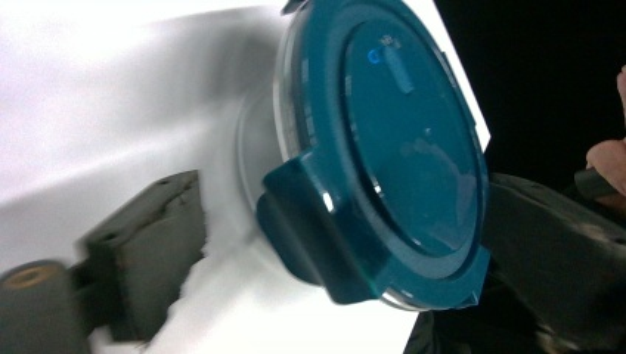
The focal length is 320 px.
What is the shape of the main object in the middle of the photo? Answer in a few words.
round, like a disc on top
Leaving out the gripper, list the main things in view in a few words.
lidded container, white surface, part of a hand
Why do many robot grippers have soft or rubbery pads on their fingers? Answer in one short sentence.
The pads add grip and help avoid damaging what is held.
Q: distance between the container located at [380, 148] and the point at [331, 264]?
3.9 cm
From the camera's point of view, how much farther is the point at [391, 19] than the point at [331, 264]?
6.1 cm
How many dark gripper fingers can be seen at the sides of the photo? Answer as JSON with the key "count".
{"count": 2}
